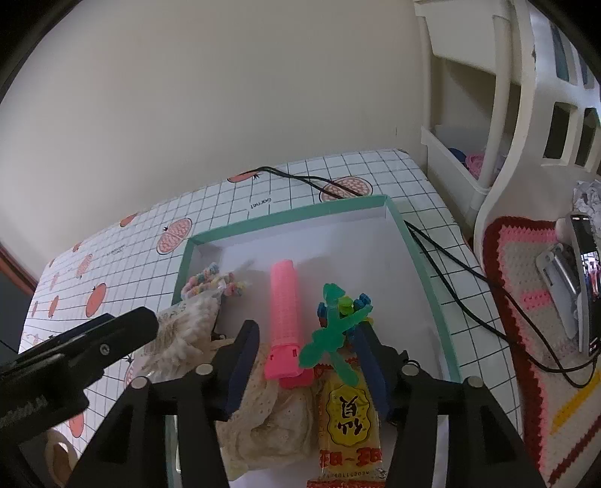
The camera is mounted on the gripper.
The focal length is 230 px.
Question: Does the green plastic toy located at (334, 338) sit beyond the 0.07 m mark from the camera?
Answer: Yes.

Question: Does the point at (151, 262) sit beyond the 0.1 m mark from the camera?
Answer: Yes.

Question: Does the yellow snack packet located at (348, 417) sit beyond the 0.2 m mark from the camera?
Answer: No.

Question: Does the tray located at (286, 222) sit beyond the 0.2 m mark from the camera?
Answer: Yes.

Question: Does the bag located at (188, 330) sit beyond the 0.08 m mark from the camera?
Answer: Yes.

Question: Does the pink hair roller located at (284, 312) sit beyond the 0.079 m mark from the camera?
Answer: Yes.

Question: the depth at the point at (190, 335)?
Answer: ~0.135 m.

Question: what depth is the point at (280, 227) at
Answer: ~0.264 m.

